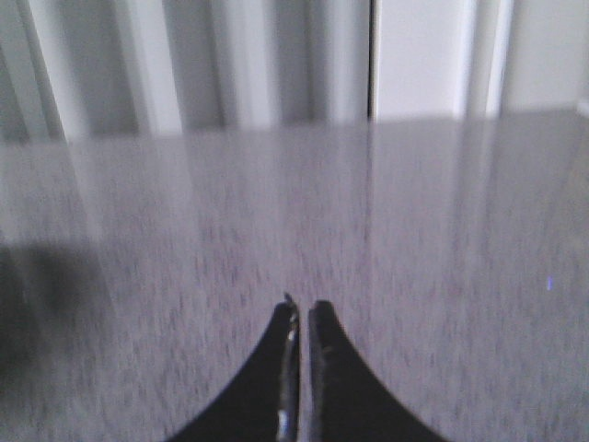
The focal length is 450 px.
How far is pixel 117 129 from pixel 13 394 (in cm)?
50.6

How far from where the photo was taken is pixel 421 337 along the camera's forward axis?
0.23 meters

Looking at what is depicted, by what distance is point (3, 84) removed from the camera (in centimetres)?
61.5

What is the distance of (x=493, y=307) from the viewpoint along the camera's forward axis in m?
0.24

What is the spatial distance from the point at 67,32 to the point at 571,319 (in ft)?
2.05

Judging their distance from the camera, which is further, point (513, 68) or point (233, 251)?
point (513, 68)

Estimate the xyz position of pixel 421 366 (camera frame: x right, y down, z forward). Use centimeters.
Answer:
(5.7, 7.1, 20.9)

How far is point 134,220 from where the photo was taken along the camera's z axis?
371 mm

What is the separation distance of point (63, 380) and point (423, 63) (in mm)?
569

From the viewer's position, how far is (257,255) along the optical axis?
1.016 ft

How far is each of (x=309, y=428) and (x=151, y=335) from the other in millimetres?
105

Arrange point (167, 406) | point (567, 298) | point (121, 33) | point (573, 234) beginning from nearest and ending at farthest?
point (167, 406) → point (567, 298) → point (573, 234) → point (121, 33)

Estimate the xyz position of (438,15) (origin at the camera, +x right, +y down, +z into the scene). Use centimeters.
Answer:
(18.4, -25.6, 59.4)

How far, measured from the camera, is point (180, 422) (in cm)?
18.8

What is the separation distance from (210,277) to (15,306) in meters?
0.11

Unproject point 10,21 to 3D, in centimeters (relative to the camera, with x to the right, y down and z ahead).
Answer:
(-37.0, -24.4, 58.3)

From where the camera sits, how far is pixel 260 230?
1.124 ft

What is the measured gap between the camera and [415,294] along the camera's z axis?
0.852 ft

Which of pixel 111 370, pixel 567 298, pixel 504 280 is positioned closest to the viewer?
pixel 111 370

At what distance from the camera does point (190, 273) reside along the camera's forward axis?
11.49 inches

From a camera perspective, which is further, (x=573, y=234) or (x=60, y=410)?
(x=573, y=234)

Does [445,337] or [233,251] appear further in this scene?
[233,251]

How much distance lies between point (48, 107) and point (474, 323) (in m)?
0.62
